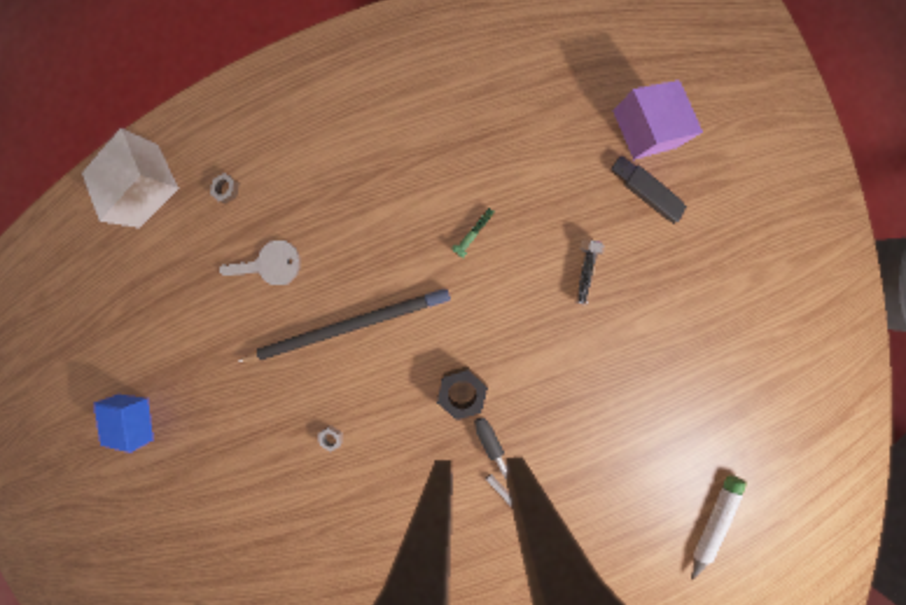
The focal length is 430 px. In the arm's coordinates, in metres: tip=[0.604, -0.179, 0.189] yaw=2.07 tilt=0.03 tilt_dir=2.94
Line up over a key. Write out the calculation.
Key: pixel (269, 265)
Going straight down, the gripper lands at: (466, 383)
Gap right in the picture ≈ -0.115 m
Gap up in the picture ≈ 0.073 m
Picture right, in the arm's axes = (cos(yaw), sin(yaw)) = (cos(2.07), sin(2.07)) = (-0.479, 0.878)
Picture up, in the arm's axes = (-sin(yaw), cos(yaw)) = (-0.878, -0.479)
Move = gap right × picture right + gap up × picture up = -0.115 × (-0.479, 0.878) + 0.073 × (-0.878, -0.479) = (-0.009, -0.136) m
Target = tip + move = (0.604, -0.179) + (-0.009, -0.136) = (0.595, -0.315) m
Length of the move = √((-0.009)² + (-0.136)²) = 0.136 m
Lined up to begin with (within 0.02 m)? 0.136 ≥ 0.02, so no
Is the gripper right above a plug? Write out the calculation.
Plug: pixel (491, 442)
Going straight down, the gripper lands at: (466, 383)
Gap right in the picture ≈ 0.014 m
Gap up in the picture ≈ -0.034 m
Picture right, in the arm's axes = (cos(yaw), sin(yaw)) = (cos(2.07), sin(2.07)) = (-0.479, 0.878)
Picture up, in the arm's axes = (-sin(yaw), cos(yaw)) = (-0.878, -0.479)
Move = gap right × picture right + gap up × picture up = 0.014 × (-0.479, 0.878) + (-0.034) × (-0.878, -0.479) = (0.023, 0.029) m
Target = tip + move = (0.604, -0.179) + (0.023, 0.029) = (0.627, -0.150) m
Length of the move = √(0.023² + 0.029²) = 0.037 m
Lined up (within 0.02 m)? 0.037 ≥ 0.02, so no
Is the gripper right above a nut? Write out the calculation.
Nut: pixel (463, 407)
Going straight down, the gripper lands at: (466, 383)
Gap right in the picture ≈ -0.003 m
Gap up in the picture ≈ -0.012 m
Picture right, in the arm's axes = (cos(yaw), sin(yaw)) = (cos(2.07), sin(2.07)) = (-0.479, 0.878)
Picture up, in the arm's axes = (-sin(yaw), cos(yaw)) = (-0.878, -0.479)
Move = gap right × picture right + gap up × picture up = -0.003 × (-0.479, 0.878) + (-0.012) × (-0.878, -0.479) = (0.012, 0.003) m
Target = tip + move = (0.604, -0.179) + (0.012, 0.003) = (0.616, -0.176) m
Length of the move = √(0.012² + 0.003²) = 0.012 m
Lined up (within 0.02 m)? 0.012 < 0.02, so yes
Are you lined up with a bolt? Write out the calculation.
Bolt: pixel (472, 234)
Going straight down, the gripper lands at: (466, 383)
Gap right in the picture ≈ 0.005 m
Gap up in the picture ≈ 0.085 m
Picture right, in the arm's axes = (cos(yaw), sin(yaw)) = (cos(2.07), sin(2.07)) = (-0.479, 0.878)
Picture up, in the arm's axes = (-sin(yaw), cos(yaw)) = (-0.878, -0.479)
Move = gap right × picture right + gap up × picture up = 0.005 × (-0.479, 0.878) + 0.085 × (-0.878, -0.479) = (-0.077, -0.036) m
Target = tip + move = (0.604, -0.179) + (-0.077, -0.036) = (0.527, -0.215) m
Length of the move = √((-0.077)² + (-0.036)²) = 0.085 m
Lined up (within 0.02 m)? 0.085 ≥ 0.02, so no
